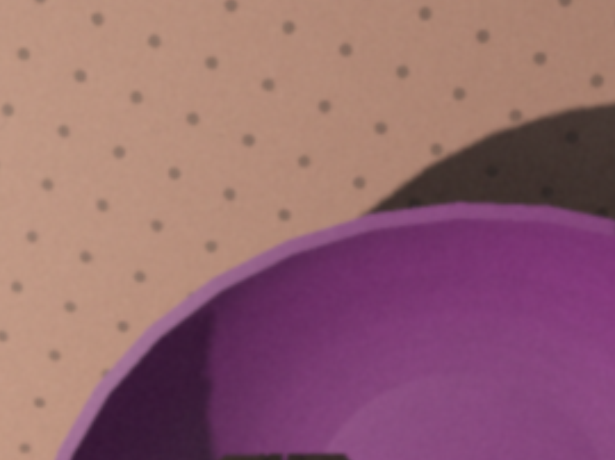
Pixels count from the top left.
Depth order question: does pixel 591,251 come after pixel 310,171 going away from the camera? no
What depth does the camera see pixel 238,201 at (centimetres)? Looks like 23.0 centimetres.
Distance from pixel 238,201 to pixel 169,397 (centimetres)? approx 5.1 centimetres
